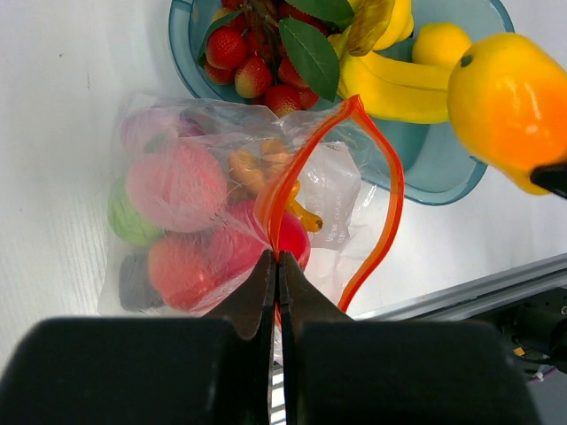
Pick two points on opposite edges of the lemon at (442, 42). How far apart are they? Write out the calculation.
Actual size ≈ 5.1 cm
Edge pixels: (439, 65), (445, 23)
Size in pixels = √((445 - 439)² + (65 - 23)²) = 42 px
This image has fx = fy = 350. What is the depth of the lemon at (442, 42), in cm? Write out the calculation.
Distance = focal length × actual size / size in pixels = 350 × 5.1 / 42 = 42.5 cm
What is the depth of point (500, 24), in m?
0.392
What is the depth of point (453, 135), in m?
0.438
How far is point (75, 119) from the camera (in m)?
0.336
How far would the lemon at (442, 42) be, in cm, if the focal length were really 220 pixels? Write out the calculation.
Distance = focal length × actual size / size in pixels = 220 × 5.1 / 42 = 26.7 cm
